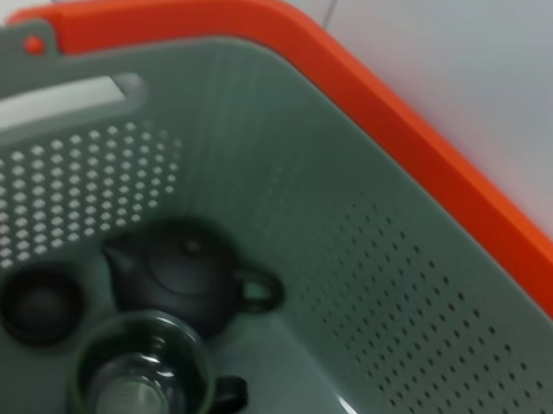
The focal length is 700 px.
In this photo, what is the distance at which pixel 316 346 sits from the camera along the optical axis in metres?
0.450

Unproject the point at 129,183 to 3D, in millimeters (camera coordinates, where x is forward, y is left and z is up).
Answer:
(415, 87, 14)

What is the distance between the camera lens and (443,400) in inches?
14.90

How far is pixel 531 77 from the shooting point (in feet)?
0.939

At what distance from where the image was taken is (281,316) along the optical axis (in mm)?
464

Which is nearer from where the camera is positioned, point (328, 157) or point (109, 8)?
point (109, 8)

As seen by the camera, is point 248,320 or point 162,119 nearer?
point 162,119

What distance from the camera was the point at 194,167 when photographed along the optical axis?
1.424ft

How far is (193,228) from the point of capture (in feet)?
1.438

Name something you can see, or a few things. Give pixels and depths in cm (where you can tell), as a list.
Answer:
- storage bin (417,290): 35.9 cm
- small dark teacup (40,305): 40.5 cm
- glass cup (140,393)
- black teapot (186,272): 40.9 cm

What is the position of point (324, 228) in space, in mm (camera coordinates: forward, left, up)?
(396, -27, -12)

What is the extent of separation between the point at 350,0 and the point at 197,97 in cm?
9.9

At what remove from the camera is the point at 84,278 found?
427mm

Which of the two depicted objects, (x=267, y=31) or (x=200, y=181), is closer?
(x=267, y=31)

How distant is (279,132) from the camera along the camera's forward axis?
0.387 metres

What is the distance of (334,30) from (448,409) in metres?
0.209

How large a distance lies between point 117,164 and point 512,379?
234 millimetres

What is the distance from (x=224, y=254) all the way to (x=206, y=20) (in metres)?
0.149
